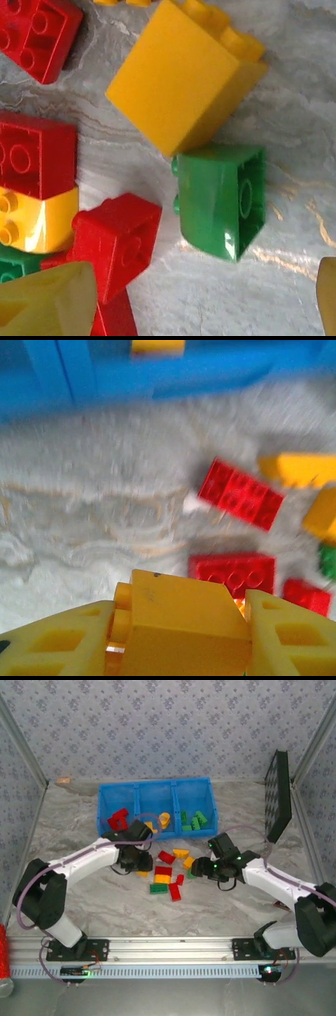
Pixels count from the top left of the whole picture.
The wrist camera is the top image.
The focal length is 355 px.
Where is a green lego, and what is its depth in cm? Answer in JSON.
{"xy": [220, 198], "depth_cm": 10.8}
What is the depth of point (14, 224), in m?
0.169
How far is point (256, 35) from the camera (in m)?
0.126
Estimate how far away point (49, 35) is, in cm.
13.9
